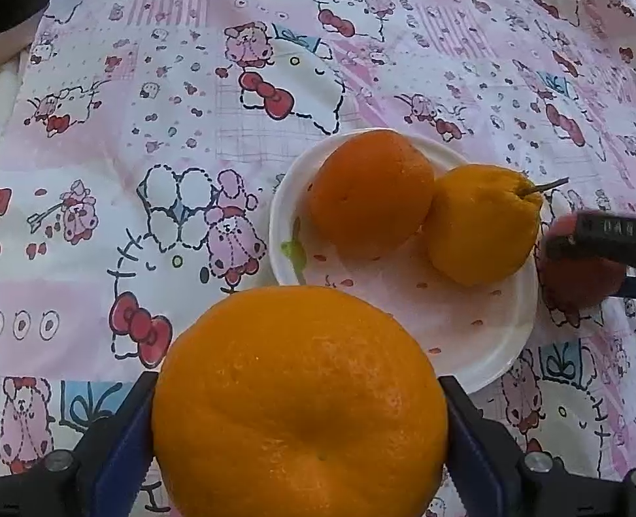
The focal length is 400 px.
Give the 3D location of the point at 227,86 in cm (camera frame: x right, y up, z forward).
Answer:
(-7.2, 14.1, 30.3)

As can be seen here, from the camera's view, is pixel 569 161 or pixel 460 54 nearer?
pixel 569 161

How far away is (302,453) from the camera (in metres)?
0.080

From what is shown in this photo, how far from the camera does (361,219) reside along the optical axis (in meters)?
0.226

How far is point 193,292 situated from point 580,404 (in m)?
0.303

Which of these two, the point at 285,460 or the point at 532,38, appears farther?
the point at 532,38

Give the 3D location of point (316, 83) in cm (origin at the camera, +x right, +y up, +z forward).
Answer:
(0.0, 15.0, 32.4)

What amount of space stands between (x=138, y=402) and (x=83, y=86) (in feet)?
0.971

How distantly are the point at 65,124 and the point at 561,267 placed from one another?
1.303 feet

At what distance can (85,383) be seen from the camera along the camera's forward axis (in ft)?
0.632

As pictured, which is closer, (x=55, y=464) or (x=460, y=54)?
(x=55, y=464)

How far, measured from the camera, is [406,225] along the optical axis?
0.236m

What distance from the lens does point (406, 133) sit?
30.5 centimetres

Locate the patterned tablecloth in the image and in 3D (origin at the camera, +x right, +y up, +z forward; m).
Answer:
[191, 70], at (-0.104, 0.159, 0.301)

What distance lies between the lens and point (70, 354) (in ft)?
0.650

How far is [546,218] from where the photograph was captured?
32.9cm

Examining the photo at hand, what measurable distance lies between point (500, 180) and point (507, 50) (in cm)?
32.0

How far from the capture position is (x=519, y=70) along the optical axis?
1.303 ft
